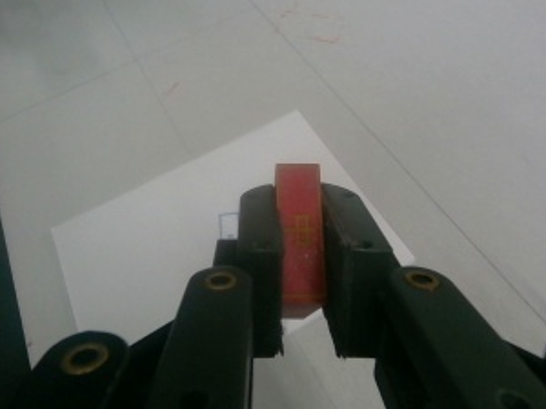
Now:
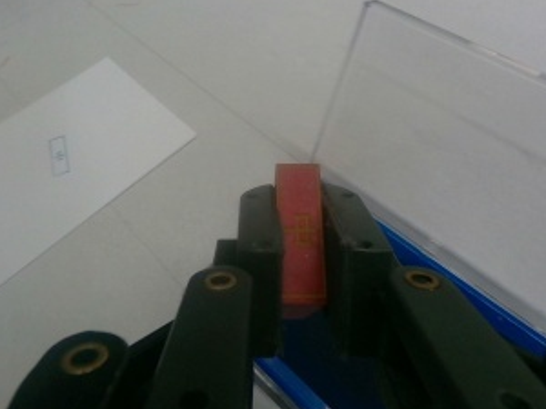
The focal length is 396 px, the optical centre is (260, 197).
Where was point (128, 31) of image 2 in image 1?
[323, 78]
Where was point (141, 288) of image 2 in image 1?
out of view
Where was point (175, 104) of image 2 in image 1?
[384, 203]
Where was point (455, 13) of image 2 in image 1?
out of view
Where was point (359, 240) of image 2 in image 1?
on the gripper
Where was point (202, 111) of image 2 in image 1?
[422, 224]
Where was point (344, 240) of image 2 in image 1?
on the gripper
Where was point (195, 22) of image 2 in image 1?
[411, 84]
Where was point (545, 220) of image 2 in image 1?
out of view
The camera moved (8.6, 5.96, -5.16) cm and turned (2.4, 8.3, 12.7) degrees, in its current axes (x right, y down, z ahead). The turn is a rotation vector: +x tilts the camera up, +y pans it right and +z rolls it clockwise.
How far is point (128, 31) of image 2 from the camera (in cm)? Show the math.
Match in image 1: (323, 78)
Lens distortion: small
Without the rotation = (323, 78) rotated by (-2.4, -8.3, -12.7) degrees = (240, 92)
Disparity in x = 240 − 128 = 112 px
Pixels from centre = 240 − 260 = -20 px
Depth = (focal length × move right − pixels from centre × move ahead) ÷ disparity = (396 × 8.6 − (-20) × (-5.16)) ÷ 112 = (3405.6 − 103.2) ÷ 112 = 3302.4 ÷ 112 = 29.5 cm
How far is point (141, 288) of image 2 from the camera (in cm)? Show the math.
Match in image 1: out of view, so can't triangulate
Depth ≈ 19.2 cm
